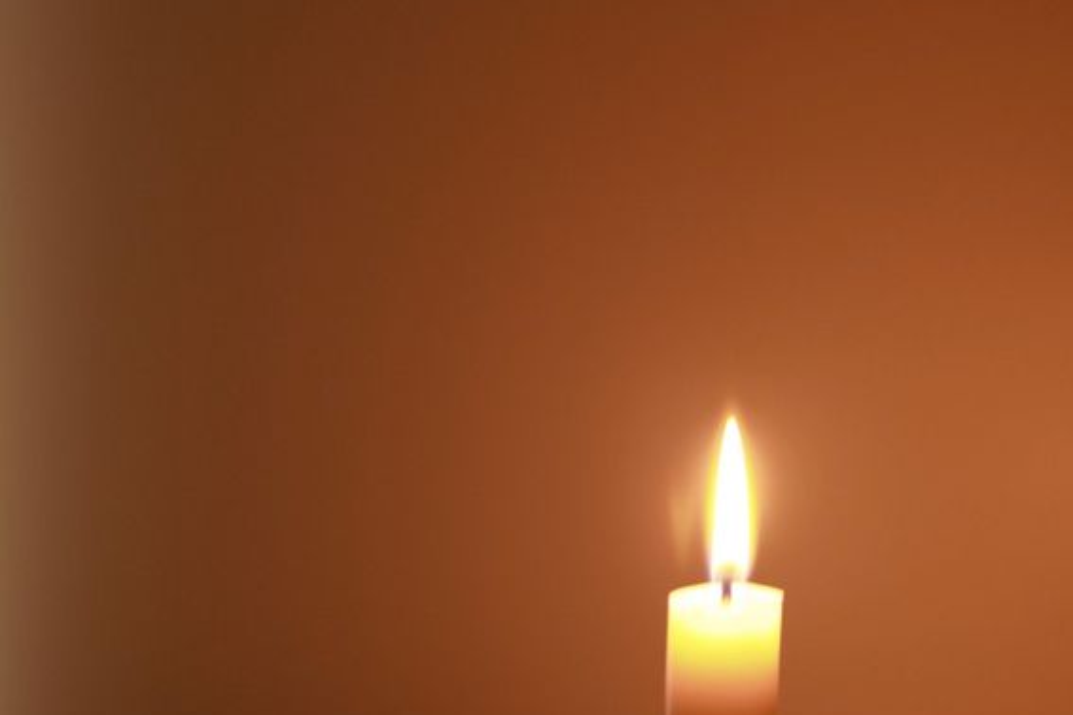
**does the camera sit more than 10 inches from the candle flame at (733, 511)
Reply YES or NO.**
YES

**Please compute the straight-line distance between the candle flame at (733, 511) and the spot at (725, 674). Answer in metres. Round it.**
About 0.03 metres

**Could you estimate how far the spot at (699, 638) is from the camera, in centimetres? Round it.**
About 52 centimetres

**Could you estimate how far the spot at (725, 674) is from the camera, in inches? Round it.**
About 20 inches

